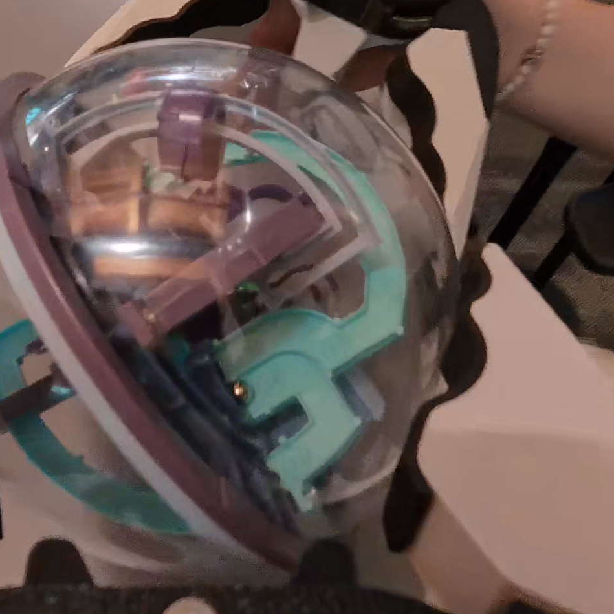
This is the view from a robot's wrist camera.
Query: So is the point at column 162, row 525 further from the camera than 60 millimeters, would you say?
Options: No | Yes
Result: Yes
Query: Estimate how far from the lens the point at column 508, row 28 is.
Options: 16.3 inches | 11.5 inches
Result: 11.5 inches
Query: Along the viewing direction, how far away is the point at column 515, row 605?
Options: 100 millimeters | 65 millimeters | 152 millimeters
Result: 65 millimeters
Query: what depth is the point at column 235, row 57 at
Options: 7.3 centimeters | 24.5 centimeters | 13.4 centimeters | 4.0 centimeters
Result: 13.4 centimeters
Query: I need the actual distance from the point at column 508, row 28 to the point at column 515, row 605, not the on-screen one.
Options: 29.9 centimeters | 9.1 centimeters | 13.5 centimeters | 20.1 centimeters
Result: 29.9 centimeters
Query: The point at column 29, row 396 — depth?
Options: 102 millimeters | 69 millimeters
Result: 102 millimeters
